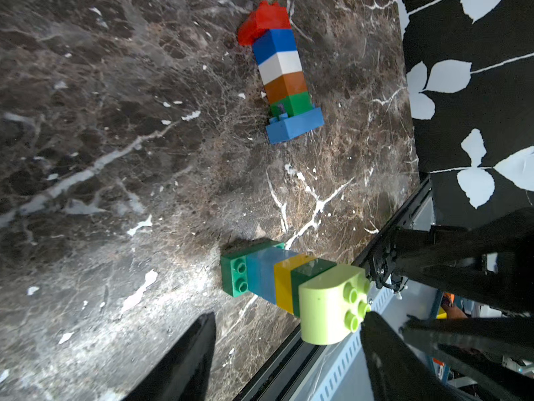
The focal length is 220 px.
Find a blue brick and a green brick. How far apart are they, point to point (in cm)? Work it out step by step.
Blue brick: at (276, 40), depth ~ 21.7 cm
Green brick: at (294, 105), depth ~ 23.3 cm
Difference in the image plane ~ 5.5 cm
Depth difference = 23.3 - 21.7 = 1.6 cm
Distance = sqrt(difference in the image plane**2 + depth difference**2) = sqrt(5.5**2 + 1.6**2) = 5.7 cm
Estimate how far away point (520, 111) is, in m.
0.499
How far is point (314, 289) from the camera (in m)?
0.133
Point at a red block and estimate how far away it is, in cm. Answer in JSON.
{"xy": [269, 17], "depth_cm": 21.1}
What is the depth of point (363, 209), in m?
0.395
